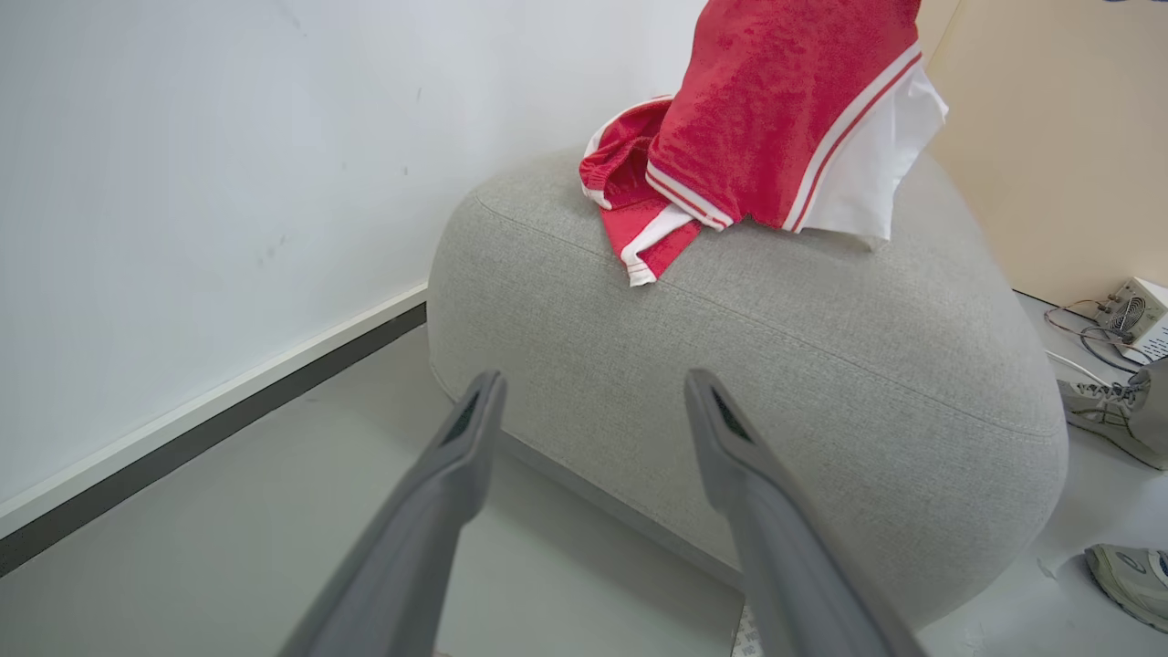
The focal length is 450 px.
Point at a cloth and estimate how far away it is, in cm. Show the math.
Position in the image: (792, 130)
Opposite edges: (583, 159), (938, 95)
Size in the image = sqrt((938 - 583)^2 + (159 - 95)^2) = 361 px
Real size ≈ 25.7 cm
Depth = focal length * real size / size in the image = 450 * 25.7 / 361 = 32.0 cm
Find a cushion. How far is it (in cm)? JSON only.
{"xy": [870, 348], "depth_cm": 30.4}
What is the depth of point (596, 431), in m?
0.396
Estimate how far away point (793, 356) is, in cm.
31.1
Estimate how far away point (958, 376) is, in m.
0.293
